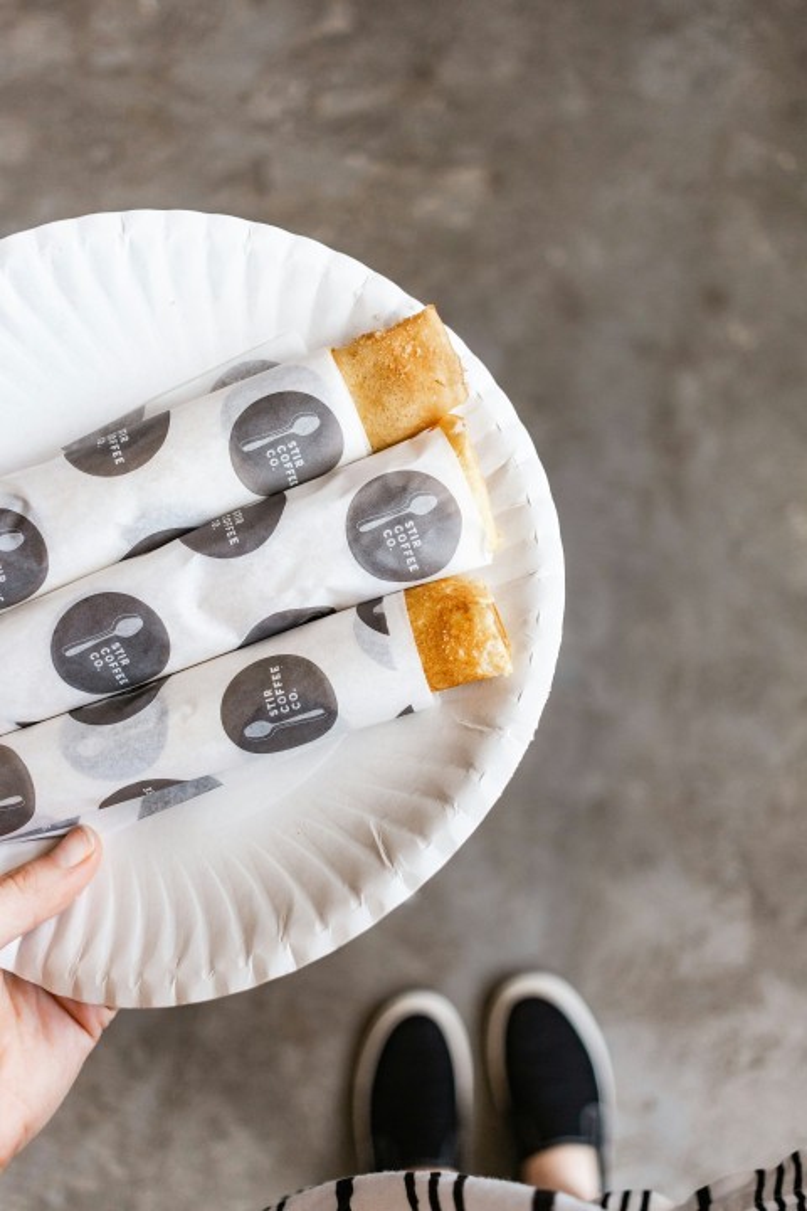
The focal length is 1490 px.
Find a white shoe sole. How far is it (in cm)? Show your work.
Position in the image: (582, 1028)
Opposite edges: (505, 981), (612, 1158)
Apparent size = √((612 − 505)² + (1158 − 981)²) = 207 px
Actual size ≈ 16.0 cm
Depth = focal length × actual size ÷ apparent size = 1490 × 16.0 ÷ 207 = 115.2 cm
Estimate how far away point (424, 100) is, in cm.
119.6
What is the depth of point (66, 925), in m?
0.917
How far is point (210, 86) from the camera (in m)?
1.198
